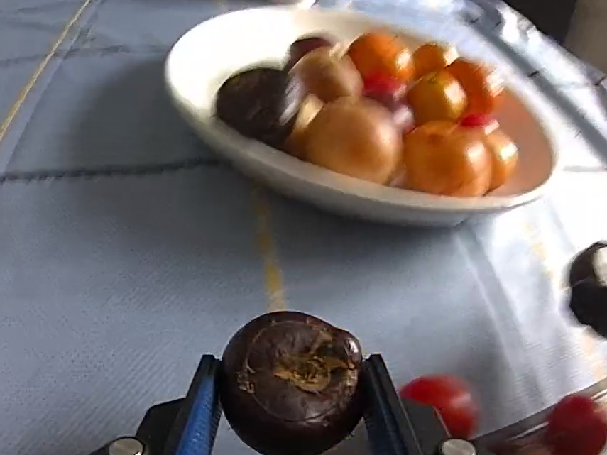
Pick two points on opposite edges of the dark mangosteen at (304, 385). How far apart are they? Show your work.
Real size ≈ 3.8 cm
Endpoints: (217, 390), (361, 383)
Apparent size = √((361 − 217)² + (390 − 383)²) = 144 px
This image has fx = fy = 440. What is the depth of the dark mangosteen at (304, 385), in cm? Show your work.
Distance from the camera = focal length × real size ÷ apparent size = 440 × 3.8 ÷ 144 = 11.6 cm
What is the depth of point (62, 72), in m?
0.284
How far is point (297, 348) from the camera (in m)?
0.113
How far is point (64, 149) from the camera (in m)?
0.225
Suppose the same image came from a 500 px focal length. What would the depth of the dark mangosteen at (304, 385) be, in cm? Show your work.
Distance from the camera = focal length × real size ÷ apparent size = 500 × 3.8 ÷ 144 = 13.2 cm
